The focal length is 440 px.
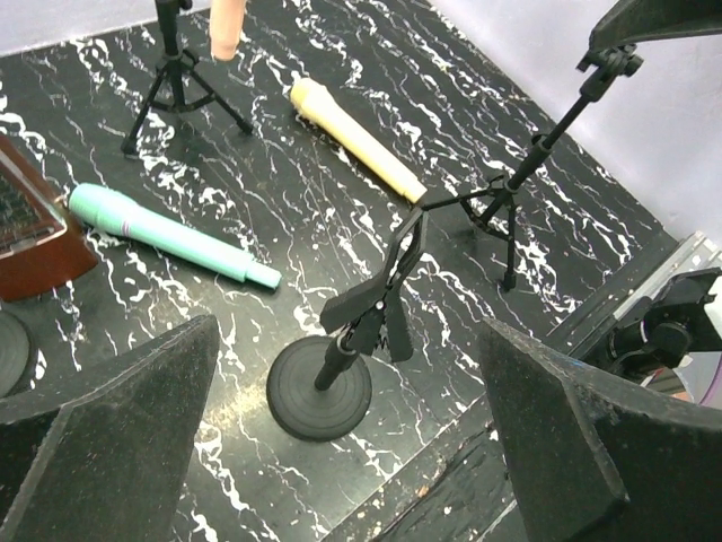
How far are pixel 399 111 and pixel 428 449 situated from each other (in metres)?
0.489

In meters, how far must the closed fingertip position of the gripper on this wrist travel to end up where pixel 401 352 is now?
0.086

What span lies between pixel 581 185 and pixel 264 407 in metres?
0.587

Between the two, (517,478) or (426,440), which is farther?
(426,440)

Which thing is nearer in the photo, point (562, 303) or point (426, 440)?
point (426, 440)

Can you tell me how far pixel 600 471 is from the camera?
0.252 ft

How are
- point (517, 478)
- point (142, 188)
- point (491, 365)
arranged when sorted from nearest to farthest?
point (517, 478)
point (491, 365)
point (142, 188)

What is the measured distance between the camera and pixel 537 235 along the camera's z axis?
63.0 centimetres

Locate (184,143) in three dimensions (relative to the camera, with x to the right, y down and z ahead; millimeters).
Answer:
(-218, -169, 570)

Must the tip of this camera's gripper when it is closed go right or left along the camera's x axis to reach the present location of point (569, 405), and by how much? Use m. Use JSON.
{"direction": "right", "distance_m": 0.045}

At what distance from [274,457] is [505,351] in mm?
363

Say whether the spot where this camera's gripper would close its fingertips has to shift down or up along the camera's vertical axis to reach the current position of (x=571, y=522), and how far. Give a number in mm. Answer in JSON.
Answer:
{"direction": "down", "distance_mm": 31}

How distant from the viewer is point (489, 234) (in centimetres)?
58.3

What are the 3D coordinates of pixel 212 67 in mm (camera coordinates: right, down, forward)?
(-205, -303, 642)

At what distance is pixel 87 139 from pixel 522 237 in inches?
23.08

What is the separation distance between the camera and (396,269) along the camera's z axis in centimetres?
22.6

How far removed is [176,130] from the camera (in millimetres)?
577

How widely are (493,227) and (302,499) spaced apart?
0.422m

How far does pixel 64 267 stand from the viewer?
445 millimetres

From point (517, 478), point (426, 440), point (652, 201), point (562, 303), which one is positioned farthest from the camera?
point (652, 201)

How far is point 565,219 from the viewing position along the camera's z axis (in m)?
0.656

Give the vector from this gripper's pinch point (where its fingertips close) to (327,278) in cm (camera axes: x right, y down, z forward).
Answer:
(-2.8, -1.4, 37.8)

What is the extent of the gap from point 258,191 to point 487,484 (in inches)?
16.95

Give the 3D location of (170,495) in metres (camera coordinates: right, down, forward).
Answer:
(-0.047, 0.056, 0.112)

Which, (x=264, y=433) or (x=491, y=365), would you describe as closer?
(x=491, y=365)

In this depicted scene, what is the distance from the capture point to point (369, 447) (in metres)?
0.452

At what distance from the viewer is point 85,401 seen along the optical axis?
78mm
